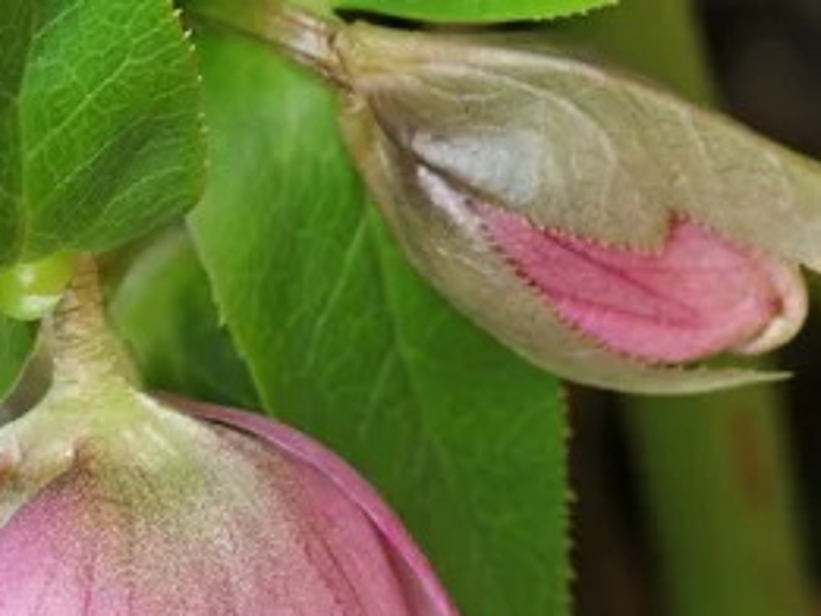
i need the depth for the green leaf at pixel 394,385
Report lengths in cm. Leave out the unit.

21.8

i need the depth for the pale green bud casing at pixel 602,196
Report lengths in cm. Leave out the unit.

20.0

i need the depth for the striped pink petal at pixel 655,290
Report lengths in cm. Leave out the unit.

20.3

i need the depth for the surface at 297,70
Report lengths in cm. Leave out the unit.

20.9

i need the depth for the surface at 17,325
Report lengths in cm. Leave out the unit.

20.2

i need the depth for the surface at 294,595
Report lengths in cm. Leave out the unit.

19.7

